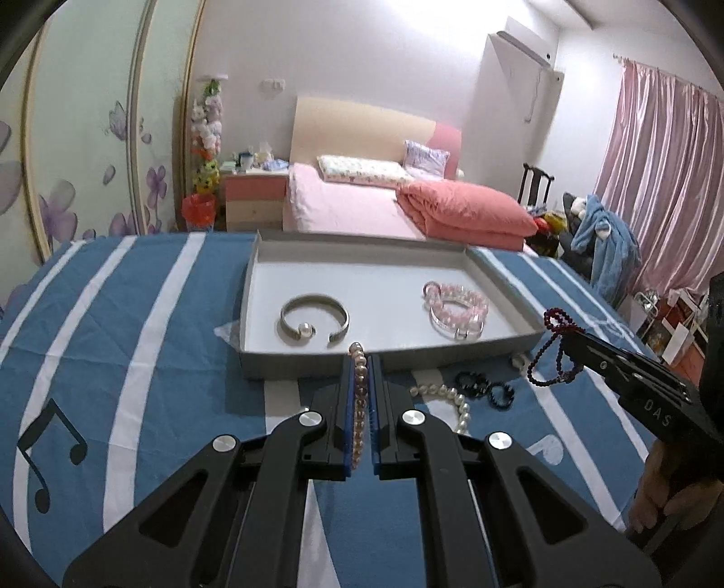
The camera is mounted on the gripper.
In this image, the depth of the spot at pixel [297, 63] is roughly 1.53m.
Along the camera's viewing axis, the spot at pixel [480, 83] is 1.92m out.
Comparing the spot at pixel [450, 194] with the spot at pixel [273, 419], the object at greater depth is the spot at pixel [450, 194].
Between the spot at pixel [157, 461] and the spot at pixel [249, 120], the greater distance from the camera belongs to the spot at pixel [249, 120].
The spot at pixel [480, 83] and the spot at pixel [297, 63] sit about 1.68m from each other.
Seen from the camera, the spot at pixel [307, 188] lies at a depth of 1.57m.
